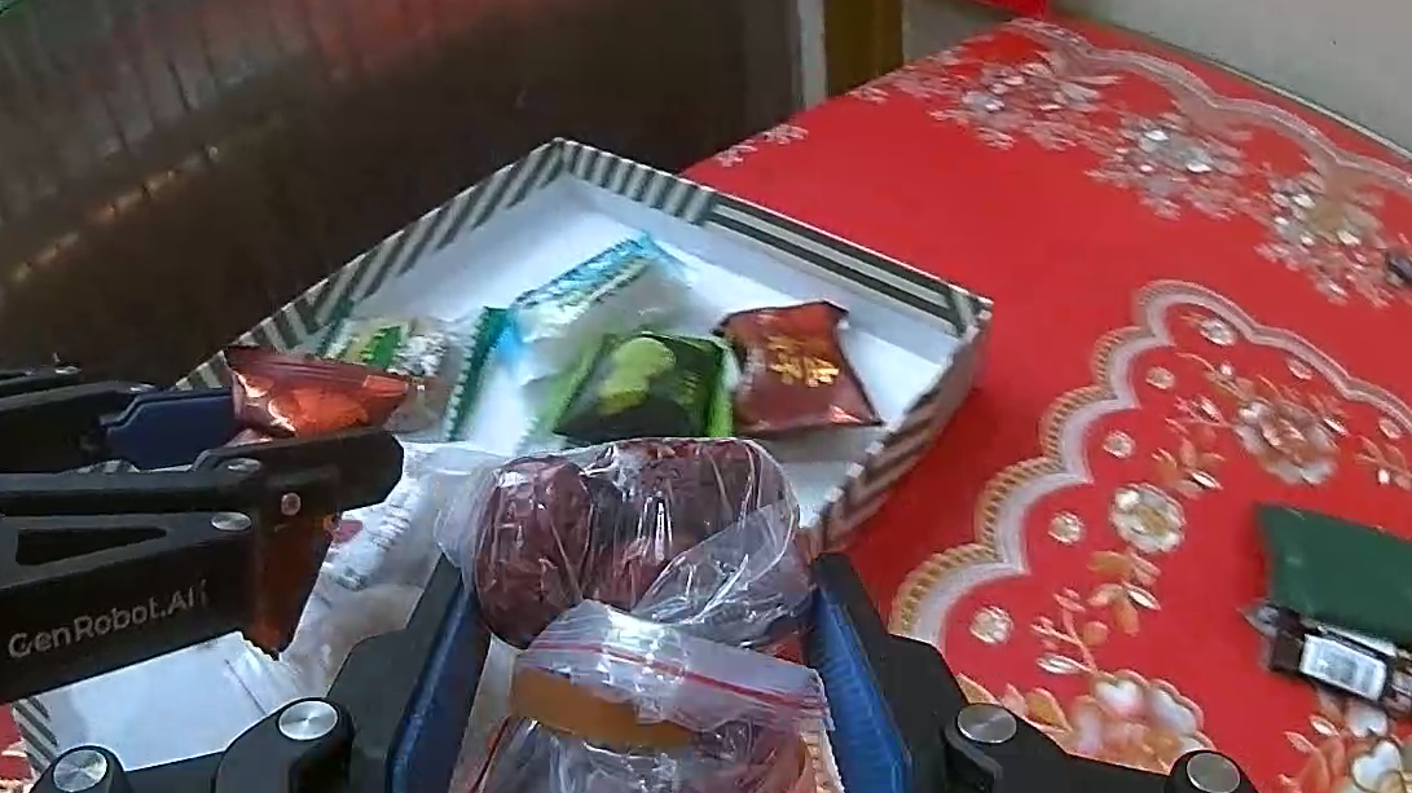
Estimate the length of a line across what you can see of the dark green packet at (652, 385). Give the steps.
Actual size ≈ 5.5 cm
Edges: (557, 391), (725, 381)
Size in the image = √((725 - 557)² + (391 - 381)²) = 168 px
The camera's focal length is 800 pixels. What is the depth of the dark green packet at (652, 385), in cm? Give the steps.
Distance = focal length × actual size / size in the image = 800 × 5.5 / 168 = 26.2 cm
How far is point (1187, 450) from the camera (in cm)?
23.4
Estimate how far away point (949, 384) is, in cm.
24.1
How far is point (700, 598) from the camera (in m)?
0.098
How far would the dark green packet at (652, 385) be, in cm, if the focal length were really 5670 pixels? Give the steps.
Distance = focal length × actual size / size in the image = 5670 × 5.5 / 168 = 185.6 cm
